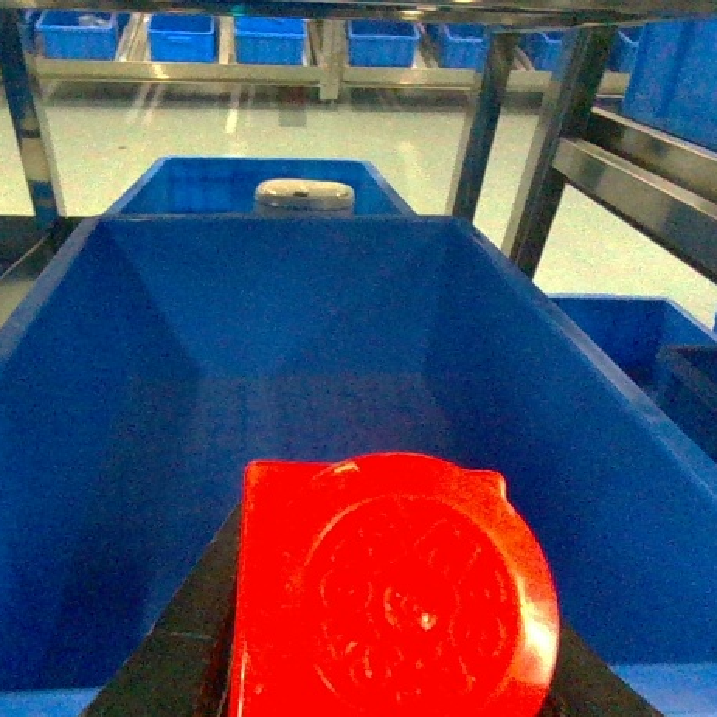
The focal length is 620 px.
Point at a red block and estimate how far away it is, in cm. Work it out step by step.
Pixel: (394, 598)
Edges: (236, 598), (557, 598)
Span in pixels = 557 - 236 = 321 px
Actual span: about 3.3 cm
Distance from the camera = focal length * actual span / span in pixels = 620 * 3.3 / 321 = 6.4 cm
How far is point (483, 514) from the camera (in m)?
0.07
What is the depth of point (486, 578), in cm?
6.2
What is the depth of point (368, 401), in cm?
62.3
